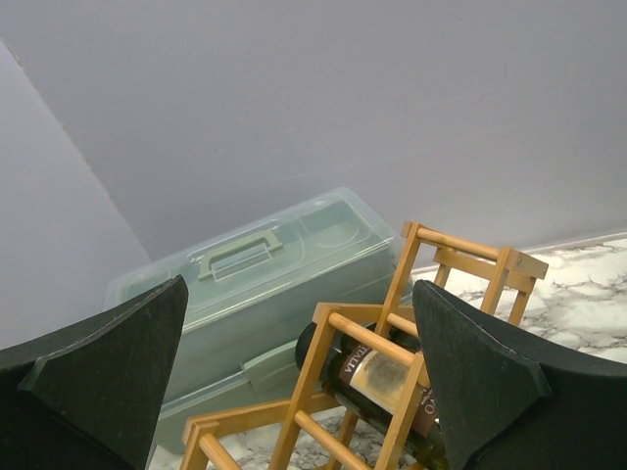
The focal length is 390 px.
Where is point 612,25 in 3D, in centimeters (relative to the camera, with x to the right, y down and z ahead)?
(39.5, -28.5, 50.8)

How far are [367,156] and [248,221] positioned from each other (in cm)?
24.0

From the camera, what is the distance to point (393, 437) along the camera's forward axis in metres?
0.301

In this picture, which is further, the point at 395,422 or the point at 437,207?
the point at 437,207

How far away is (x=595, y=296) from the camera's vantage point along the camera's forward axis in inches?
23.00

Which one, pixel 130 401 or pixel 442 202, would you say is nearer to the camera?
pixel 130 401

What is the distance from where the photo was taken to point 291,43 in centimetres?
53.1

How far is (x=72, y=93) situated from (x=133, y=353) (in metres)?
0.609

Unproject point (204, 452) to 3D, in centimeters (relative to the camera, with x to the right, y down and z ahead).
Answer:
(-8.9, 16.8, 30.0)

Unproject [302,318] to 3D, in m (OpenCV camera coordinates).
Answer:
(-0.019, 0.103, 0.501)

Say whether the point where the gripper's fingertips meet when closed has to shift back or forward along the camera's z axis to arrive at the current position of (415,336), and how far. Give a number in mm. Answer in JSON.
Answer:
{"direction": "forward", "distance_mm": 274}

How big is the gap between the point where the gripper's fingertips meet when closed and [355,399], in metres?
0.259

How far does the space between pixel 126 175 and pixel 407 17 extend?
49.7 cm

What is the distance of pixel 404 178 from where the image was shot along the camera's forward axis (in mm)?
638

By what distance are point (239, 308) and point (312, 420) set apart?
0.159m

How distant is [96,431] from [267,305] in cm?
38.5

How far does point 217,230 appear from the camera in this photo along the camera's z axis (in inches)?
27.56

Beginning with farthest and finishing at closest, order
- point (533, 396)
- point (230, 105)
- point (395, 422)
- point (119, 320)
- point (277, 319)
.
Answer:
point (230, 105), point (277, 319), point (395, 422), point (119, 320), point (533, 396)

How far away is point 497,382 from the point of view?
80 millimetres

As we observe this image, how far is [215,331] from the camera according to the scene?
464mm

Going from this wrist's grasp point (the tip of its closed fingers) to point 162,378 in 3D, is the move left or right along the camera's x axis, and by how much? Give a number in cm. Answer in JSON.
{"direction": "left", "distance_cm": 4.4}

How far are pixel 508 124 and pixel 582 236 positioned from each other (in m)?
0.271

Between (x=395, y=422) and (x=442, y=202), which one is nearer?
(x=395, y=422)

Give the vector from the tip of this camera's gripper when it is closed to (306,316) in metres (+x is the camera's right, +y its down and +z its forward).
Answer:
(-0.007, 0.082, 0.353)

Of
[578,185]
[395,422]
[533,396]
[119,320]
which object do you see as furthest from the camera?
[578,185]

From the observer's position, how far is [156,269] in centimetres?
56.5

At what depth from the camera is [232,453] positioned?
53.0 cm
